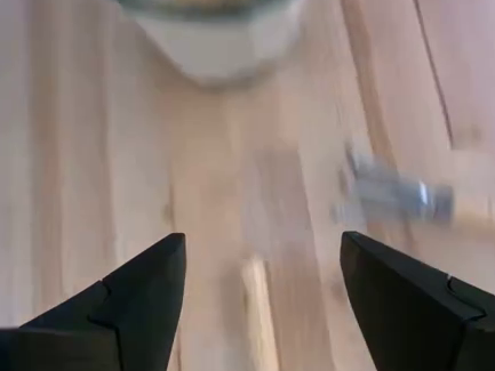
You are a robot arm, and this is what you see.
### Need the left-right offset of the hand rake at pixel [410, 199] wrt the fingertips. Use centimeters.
right 8.9

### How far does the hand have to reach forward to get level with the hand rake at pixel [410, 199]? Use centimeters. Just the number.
10.1

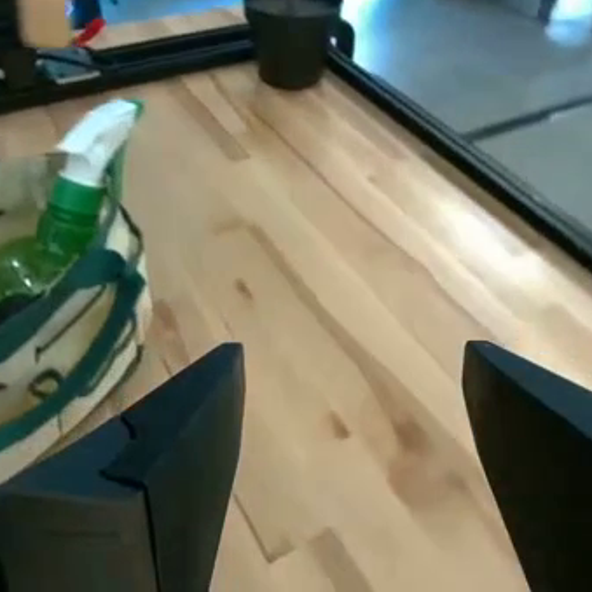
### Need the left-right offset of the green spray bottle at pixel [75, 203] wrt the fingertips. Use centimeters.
left 15.1

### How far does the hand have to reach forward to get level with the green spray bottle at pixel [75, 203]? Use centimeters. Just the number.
23.1

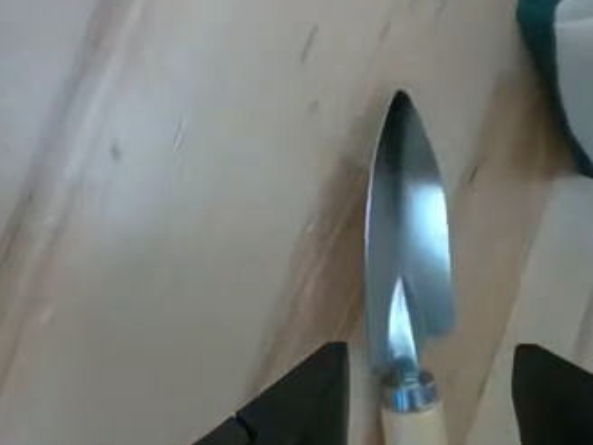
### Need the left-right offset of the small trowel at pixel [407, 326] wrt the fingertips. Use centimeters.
left 0.3

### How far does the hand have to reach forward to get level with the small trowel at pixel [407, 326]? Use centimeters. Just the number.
4.4

